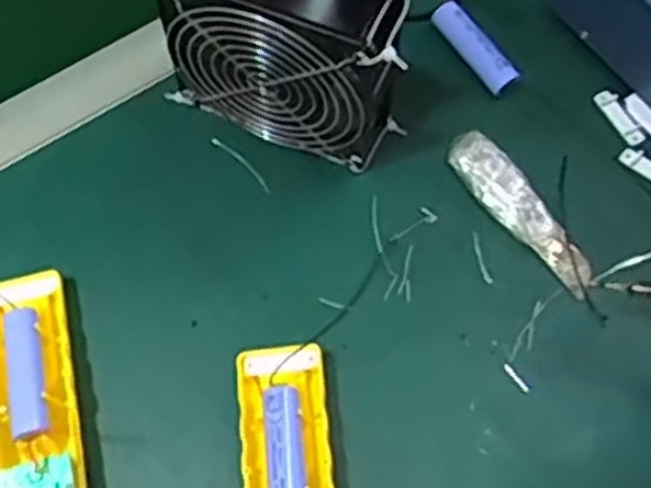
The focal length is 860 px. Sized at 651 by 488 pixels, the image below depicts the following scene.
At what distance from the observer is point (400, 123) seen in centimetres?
50.2

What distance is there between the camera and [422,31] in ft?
1.72

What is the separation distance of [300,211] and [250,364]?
0.09m

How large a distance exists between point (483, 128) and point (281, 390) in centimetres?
19.3

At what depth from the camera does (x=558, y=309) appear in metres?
0.46

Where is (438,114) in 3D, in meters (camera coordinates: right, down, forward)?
(0.066, -0.077, 0.508)

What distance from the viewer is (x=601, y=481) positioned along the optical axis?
433 millimetres

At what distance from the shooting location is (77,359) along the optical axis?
0.45 m

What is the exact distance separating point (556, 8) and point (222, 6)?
0.719 feet

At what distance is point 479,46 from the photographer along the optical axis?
0.51 metres

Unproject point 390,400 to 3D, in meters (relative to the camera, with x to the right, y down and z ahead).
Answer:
(0.032, 0.079, 0.447)

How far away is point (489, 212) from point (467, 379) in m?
0.09

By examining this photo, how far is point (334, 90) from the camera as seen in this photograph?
1.409 feet

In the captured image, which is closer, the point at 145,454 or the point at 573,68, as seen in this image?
the point at 145,454

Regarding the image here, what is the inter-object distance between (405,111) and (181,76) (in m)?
0.13

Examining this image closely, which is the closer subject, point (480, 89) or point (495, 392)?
point (495, 392)

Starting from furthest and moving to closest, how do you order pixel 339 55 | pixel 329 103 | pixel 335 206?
1. pixel 335 206
2. pixel 329 103
3. pixel 339 55

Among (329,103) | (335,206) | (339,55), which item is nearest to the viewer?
(339,55)

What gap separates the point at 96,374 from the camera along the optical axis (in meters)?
0.45

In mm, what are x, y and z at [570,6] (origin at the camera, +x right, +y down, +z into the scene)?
(143, -140, 507)

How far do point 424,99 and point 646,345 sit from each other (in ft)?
0.59

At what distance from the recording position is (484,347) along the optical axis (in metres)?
0.46

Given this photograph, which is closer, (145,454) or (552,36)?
(145,454)
